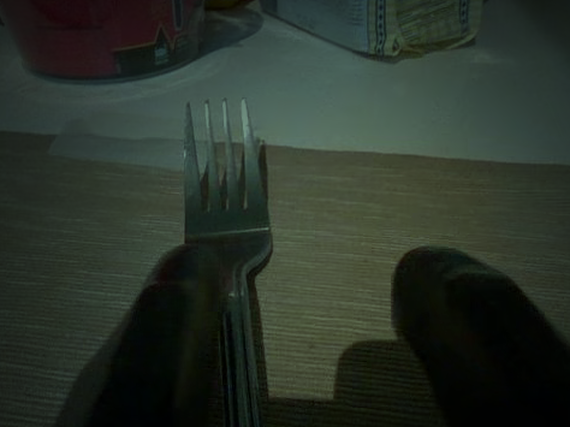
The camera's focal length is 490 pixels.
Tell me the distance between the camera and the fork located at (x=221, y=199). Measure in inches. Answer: 6.2 inches
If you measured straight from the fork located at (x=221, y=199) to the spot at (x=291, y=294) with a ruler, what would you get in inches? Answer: 1.9 inches
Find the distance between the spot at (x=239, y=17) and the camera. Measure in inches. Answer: 13.5 inches
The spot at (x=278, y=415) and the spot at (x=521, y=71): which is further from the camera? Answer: the spot at (x=521, y=71)
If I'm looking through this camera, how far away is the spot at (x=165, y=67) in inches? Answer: 10.2 inches
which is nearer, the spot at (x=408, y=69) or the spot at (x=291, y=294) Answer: the spot at (x=291, y=294)
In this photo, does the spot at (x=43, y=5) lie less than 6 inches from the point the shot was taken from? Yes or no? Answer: no
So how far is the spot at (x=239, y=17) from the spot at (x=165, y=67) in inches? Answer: 4.3 inches
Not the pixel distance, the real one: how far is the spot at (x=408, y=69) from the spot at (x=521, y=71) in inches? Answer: 2.3 inches
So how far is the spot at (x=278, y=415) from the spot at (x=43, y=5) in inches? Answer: 8.6 inches
